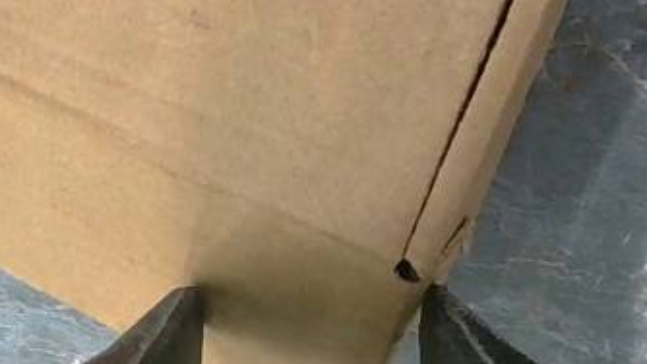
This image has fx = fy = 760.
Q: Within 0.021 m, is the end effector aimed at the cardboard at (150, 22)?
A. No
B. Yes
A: A
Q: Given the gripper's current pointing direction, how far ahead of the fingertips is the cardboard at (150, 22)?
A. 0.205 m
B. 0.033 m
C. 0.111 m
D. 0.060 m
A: B
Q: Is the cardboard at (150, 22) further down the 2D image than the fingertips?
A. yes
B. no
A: B
